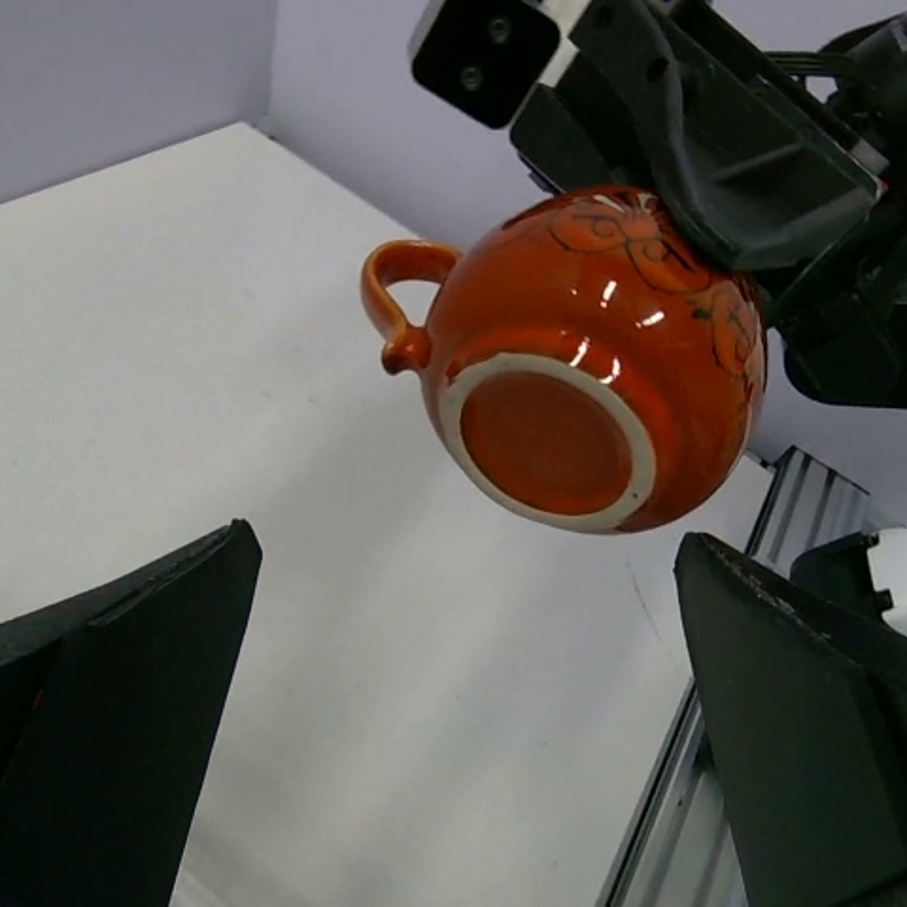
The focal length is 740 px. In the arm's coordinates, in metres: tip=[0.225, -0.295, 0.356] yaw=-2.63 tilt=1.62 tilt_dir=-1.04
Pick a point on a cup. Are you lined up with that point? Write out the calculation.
Cup: pixel (584, 359)
Spot straight below the gripper: (279, 900)
Error right in the picture ≈ 0.013 m
Error up in the picture ≈ 0.024 m
Picture right, in the arm's axes = (cos(yaw), sin(yaw)) = (cos(-2.63), sin(-2.63)) = (-0.872, -0.490)
Picture up, in the arm's axes = (-sin(yaw), cos(yaw)) = (0.490, -0.872)
Move = error right × picture right + error up × picture up = 0.013 × (-0.872, -0.490) + 0.024 × (0.490, -0.872) = (0.000, -0.027) m
Target = tip + move = (0.225, -0.295) + (0.000, -0.027) = (0.225, -0.322) m
Length of the move = √(0.000² + (-0.027)²) = 0.027 m
Lined up (within 0.02 m)? 0.027 ≥ 0.02, so no
